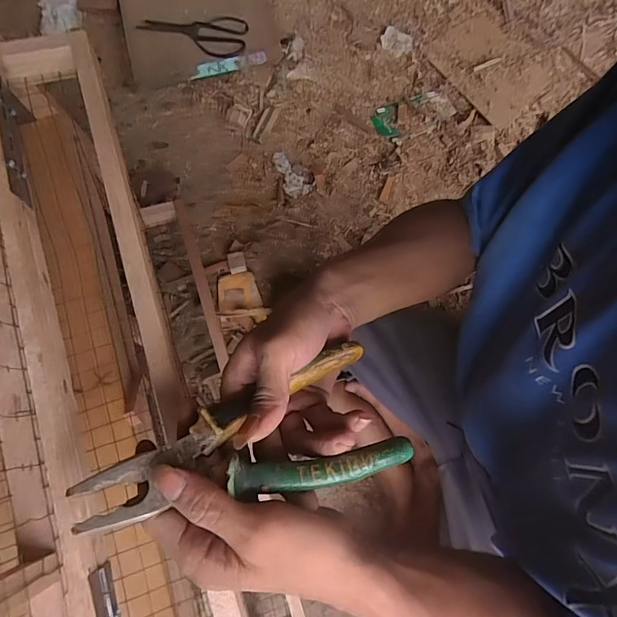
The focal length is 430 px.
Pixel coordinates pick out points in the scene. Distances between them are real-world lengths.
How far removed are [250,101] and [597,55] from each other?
68.1 cm

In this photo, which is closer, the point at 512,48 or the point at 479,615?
the point at 479,615

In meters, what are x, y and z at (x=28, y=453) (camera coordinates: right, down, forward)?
(-0.173, 0.089, 0.265)

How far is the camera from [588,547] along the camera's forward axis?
0.256m

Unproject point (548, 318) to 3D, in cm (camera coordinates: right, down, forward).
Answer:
(17.2, 0.7, 30.8)

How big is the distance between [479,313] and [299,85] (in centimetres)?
61.8

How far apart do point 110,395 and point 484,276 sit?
33.7 cm

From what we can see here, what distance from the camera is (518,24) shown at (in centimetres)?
86.8

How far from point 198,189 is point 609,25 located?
86.5 centimetres

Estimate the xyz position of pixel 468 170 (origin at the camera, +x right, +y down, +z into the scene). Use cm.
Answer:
(29.6, -25.4, 79.4)

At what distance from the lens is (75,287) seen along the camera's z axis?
1.158 feet

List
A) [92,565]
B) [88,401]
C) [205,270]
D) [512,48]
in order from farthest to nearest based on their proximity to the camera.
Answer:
[512,48]
[205,270]
[88,401]
[92,565]

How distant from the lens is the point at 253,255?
30.26 inches

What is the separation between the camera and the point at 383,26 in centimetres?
87.2

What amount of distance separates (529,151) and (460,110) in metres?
0.559

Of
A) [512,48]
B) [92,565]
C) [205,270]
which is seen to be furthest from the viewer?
[512,48]

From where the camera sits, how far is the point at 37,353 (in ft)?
0.925

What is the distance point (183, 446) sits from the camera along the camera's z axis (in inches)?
9.75

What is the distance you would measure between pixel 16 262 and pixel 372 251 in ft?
0.854

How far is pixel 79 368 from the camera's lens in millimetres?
336

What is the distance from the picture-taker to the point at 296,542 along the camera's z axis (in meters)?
0.218

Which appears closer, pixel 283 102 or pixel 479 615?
pixel 479 615
